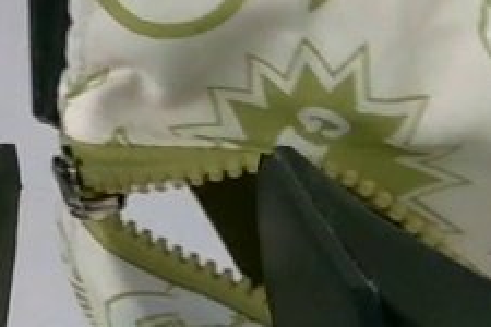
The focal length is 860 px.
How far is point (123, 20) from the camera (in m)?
0.158
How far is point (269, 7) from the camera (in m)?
0.155
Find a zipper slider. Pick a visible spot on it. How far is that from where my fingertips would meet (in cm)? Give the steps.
Where the fingertips would meet: pixel (137, 165), depth ≈ 14.9 cm
Zipper slider: pixel (86, 206), depth ≈ 16.5 cm
Forward = object depth − fingertip depth = 16.5 − 14.9 = 1.6 cm
Right of the fingertips ≈ -1.0 cm
Down from the fingertips ≈ 1.0 cm
Straight-line distance = √(forward² + right² + down²) = √(1.6² + (-1.0)² + 1.0²) = 2.1 cm
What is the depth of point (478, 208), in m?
0.159
